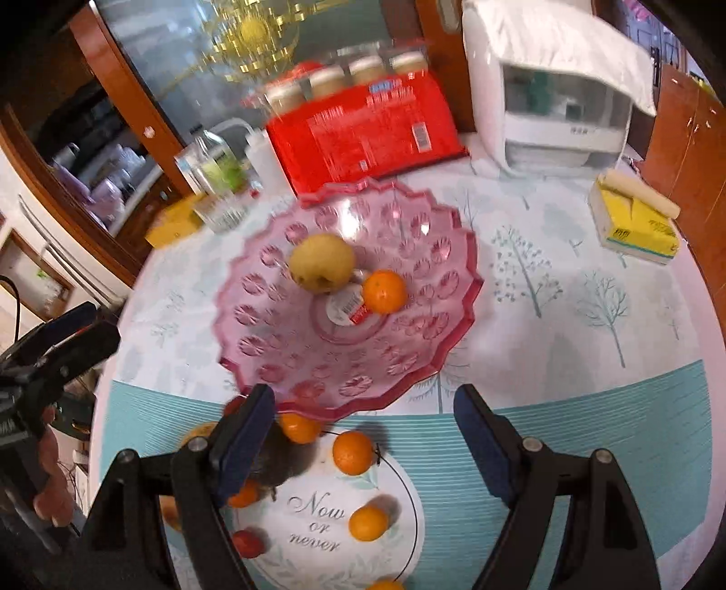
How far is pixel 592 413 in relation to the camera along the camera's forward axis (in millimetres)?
184

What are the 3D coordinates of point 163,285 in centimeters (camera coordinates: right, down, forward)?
(-41.5, -5.6, 46.4)

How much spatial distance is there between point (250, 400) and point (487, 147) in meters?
0.484

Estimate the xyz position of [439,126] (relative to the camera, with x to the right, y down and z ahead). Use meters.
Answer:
(0.117, -0.286, 0.346)

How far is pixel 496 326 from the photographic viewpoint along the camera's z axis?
25.7 centimetres

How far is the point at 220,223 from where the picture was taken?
17.79 inches

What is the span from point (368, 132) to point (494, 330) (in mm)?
319

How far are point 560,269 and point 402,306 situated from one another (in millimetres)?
197

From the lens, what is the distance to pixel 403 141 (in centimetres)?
35.7

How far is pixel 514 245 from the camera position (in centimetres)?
29.5

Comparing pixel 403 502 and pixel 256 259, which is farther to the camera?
pixel 256 259

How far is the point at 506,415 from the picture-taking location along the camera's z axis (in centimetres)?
21.4

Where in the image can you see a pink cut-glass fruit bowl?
(254,363)

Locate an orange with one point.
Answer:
(385, 292)

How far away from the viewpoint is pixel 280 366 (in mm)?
256

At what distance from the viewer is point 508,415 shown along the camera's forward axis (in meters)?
0.213

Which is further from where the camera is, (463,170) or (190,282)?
(190,282)

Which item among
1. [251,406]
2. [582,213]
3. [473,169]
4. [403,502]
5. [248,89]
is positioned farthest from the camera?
[248,89]

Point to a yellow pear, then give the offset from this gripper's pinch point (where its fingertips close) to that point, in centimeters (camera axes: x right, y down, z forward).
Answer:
[322,262], offset (-4.3, -8.7, 14.8)

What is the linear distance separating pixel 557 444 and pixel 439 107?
1.507ft
